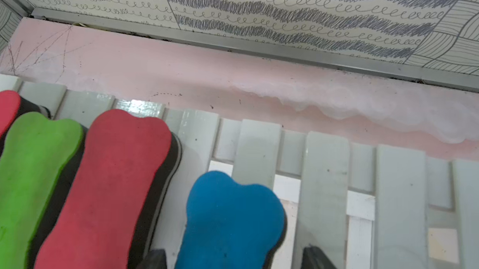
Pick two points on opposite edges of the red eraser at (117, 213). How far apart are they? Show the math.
Real span ~ 3.6 cm
Edges: (68, 193), (151, 227)
Span in pixels = sqrt((151 - 68)**2 + (227 - 193)**2) = 90 px
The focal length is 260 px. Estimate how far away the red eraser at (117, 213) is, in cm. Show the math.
Distance from the camera = focal length * real span / span in pixels = 260 * 3.6 / 90 = 10.4 cm
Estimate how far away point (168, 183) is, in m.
0.12
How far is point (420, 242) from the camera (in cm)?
10.2
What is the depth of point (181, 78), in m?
0.47
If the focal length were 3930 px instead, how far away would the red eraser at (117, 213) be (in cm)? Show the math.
Distance from the camera = focal length * real span / span in pixels = 3930 * 3.6 / 90 = 157.2 cm
